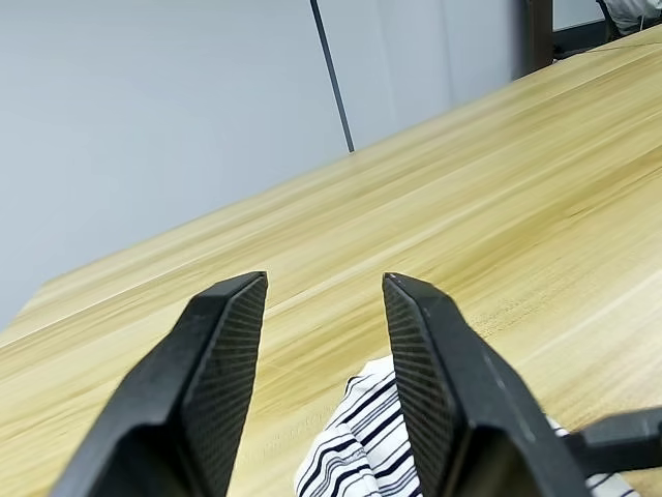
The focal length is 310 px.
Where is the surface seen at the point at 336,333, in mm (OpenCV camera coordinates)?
(5, 70, 317)

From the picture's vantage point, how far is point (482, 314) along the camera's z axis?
281mm

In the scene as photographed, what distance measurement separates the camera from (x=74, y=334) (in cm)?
48.8

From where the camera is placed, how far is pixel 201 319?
0.224 ft

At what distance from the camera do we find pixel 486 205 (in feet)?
1.434

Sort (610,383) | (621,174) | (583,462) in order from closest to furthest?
(583,462)
(610,383)
(621,174)

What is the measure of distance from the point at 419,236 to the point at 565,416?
0.874 ft

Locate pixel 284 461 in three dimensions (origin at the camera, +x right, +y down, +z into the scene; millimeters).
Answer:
(-34, 141, 226)

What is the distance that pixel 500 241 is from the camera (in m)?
0.361

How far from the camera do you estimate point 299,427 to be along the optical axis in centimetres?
24.4

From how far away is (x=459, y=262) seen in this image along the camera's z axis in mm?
351

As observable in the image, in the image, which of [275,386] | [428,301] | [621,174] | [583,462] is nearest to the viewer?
[428,301]

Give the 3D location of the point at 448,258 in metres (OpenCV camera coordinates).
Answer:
(0.136, -0.008, 0.364)

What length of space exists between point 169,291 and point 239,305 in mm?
506

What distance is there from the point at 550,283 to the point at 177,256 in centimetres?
63.2

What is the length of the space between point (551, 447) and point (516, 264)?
319 mm

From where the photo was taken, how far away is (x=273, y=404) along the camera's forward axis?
0.884ft

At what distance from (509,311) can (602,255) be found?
0.113 metres

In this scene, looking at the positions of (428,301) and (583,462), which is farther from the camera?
(583,462)

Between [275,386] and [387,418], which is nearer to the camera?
[387,418]

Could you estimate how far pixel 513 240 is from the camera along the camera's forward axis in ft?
1.159

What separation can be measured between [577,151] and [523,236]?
25.5 cm
